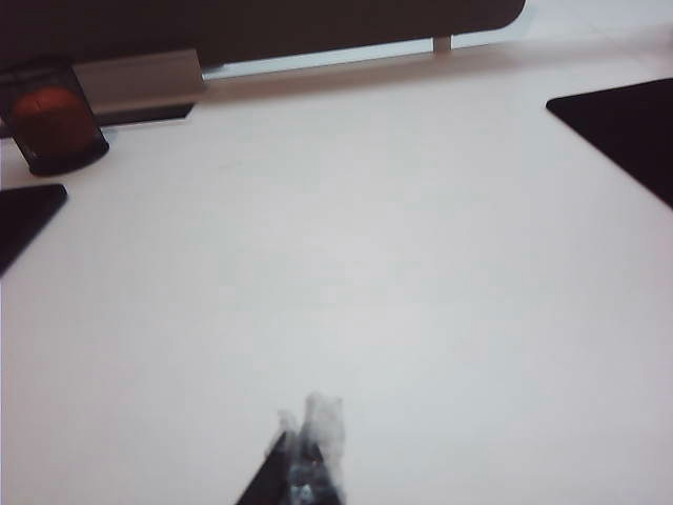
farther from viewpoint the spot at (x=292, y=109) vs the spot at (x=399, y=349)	the spot at (x=292, y=109)
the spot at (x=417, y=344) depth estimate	10.3 inches
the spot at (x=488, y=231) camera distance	13.0 inches
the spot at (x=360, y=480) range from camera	8.1 inches
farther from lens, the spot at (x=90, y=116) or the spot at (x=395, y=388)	the spot at (x=90, y=116)
